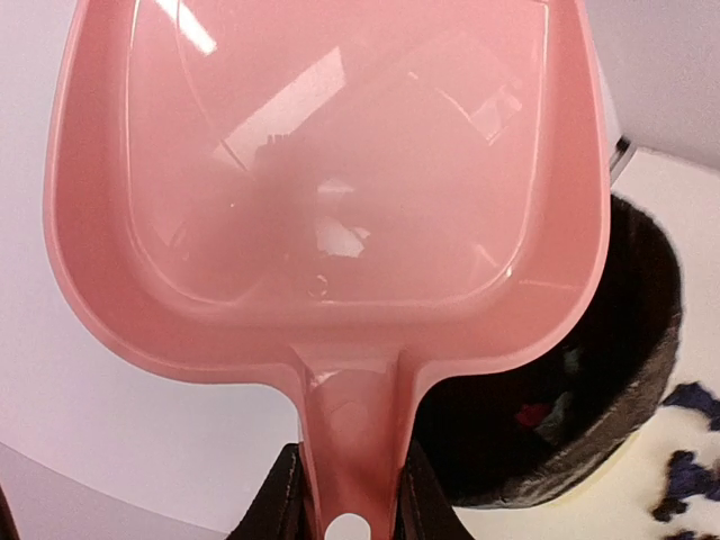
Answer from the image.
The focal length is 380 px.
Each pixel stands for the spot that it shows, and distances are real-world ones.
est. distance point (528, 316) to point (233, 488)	69 cm
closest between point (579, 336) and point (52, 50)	Point (579, 336)
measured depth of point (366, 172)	10 cm
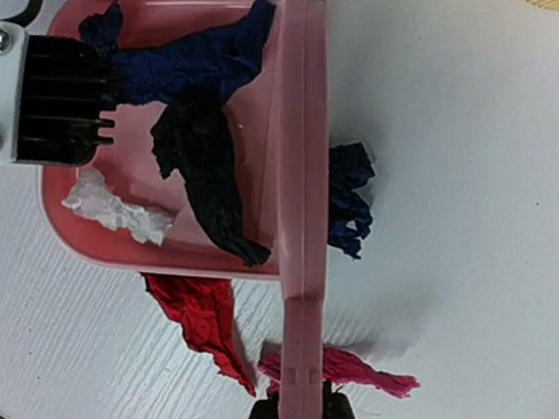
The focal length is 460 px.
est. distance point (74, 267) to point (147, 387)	8 cm
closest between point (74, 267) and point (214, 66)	Point (214, 66)
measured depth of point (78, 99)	11 cm
